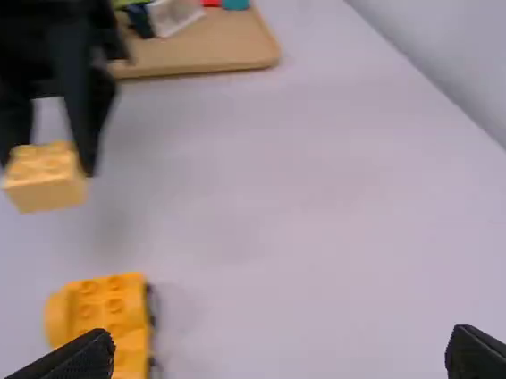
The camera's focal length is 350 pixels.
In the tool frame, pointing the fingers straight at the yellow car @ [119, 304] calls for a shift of 10 centimeters to the left and 7 centimeters down.
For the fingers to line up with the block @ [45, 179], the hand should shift 12 centimeters to the left.
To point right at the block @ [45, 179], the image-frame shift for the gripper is up.
